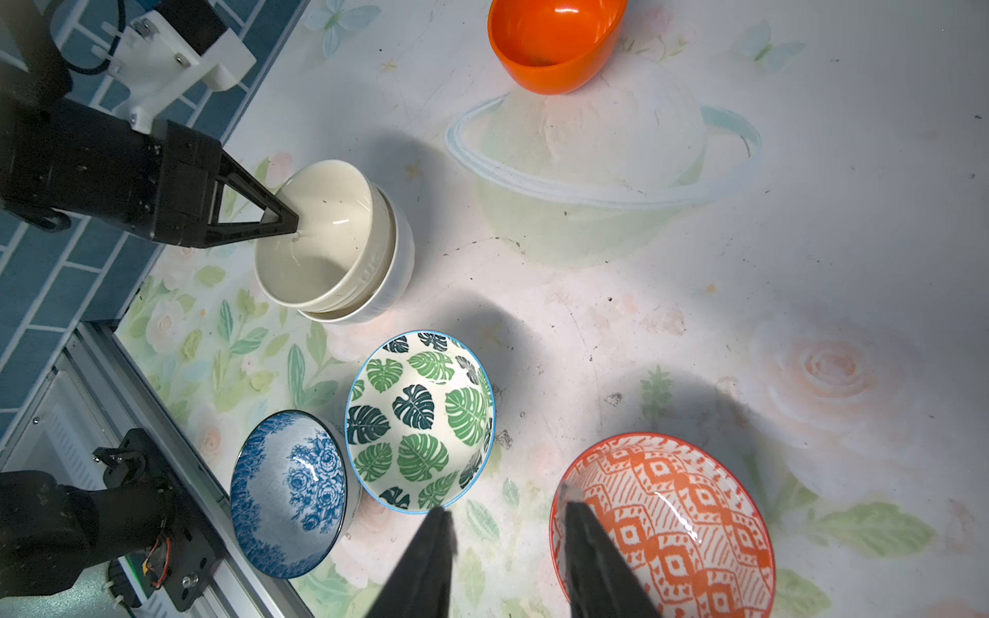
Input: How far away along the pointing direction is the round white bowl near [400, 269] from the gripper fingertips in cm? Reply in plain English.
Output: Along where the gripper points, the separation between its tips and the round white bowl near [400, 269] is 20.5 centimeters.
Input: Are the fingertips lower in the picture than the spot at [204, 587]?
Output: No.
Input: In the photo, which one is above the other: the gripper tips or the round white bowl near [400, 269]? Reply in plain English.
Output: In the photo, the round white bowl near [400, 269] is above the gripper tips.
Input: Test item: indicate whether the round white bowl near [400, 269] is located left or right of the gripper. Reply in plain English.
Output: For alignment with the round white bowl near [400, 269], the direction of travel is left.
